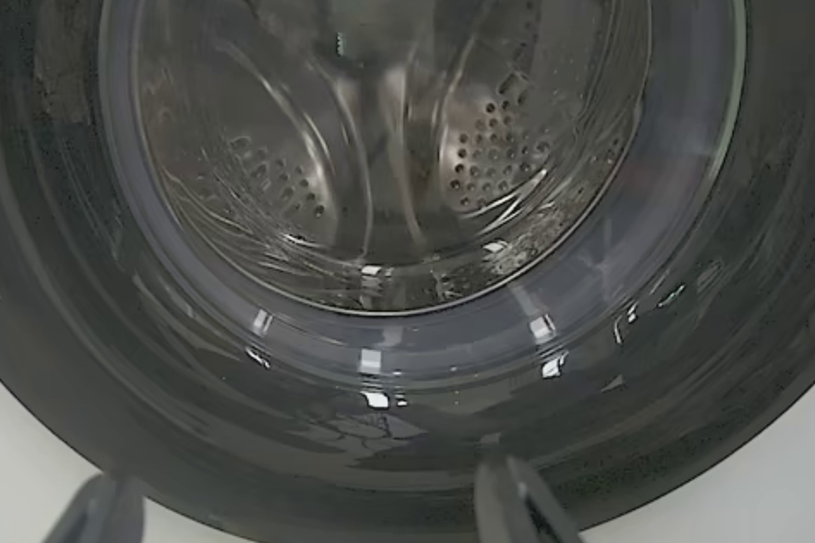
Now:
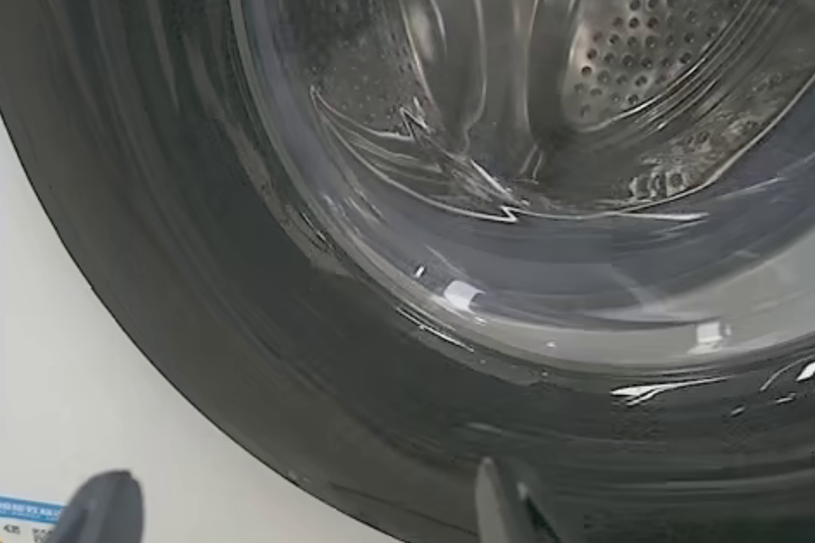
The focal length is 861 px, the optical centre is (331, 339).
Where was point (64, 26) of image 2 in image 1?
out of view
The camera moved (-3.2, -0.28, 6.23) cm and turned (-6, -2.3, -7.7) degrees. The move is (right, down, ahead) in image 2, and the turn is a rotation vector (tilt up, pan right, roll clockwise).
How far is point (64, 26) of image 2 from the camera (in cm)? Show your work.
Same point in image 1: out of view, so can't triangulate
Estimated depth ≈ 31.2 cm
